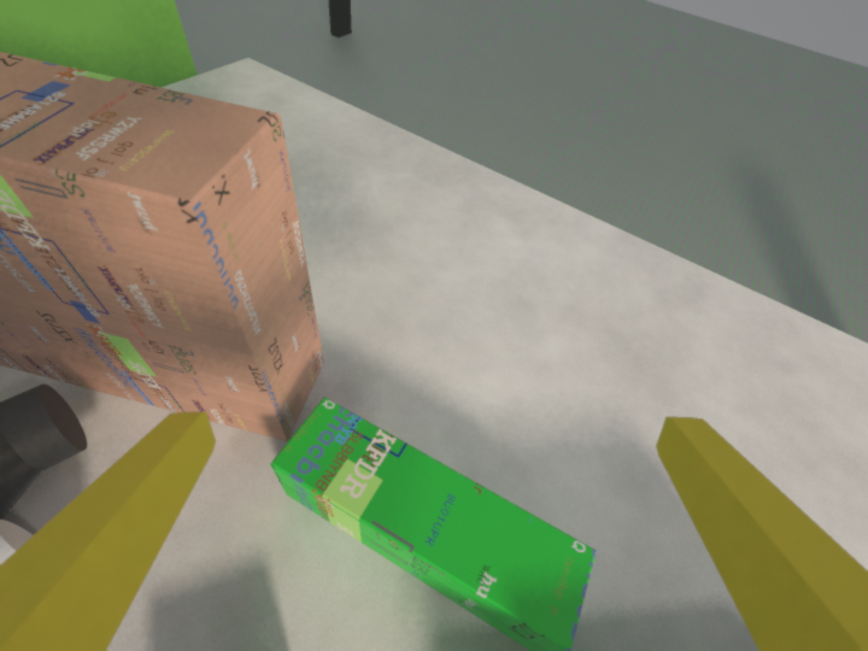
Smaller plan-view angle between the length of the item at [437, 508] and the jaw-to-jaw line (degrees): 28
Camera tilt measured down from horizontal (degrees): 52
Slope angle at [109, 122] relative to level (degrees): 0
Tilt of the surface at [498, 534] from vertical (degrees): 90
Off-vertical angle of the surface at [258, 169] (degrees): 0
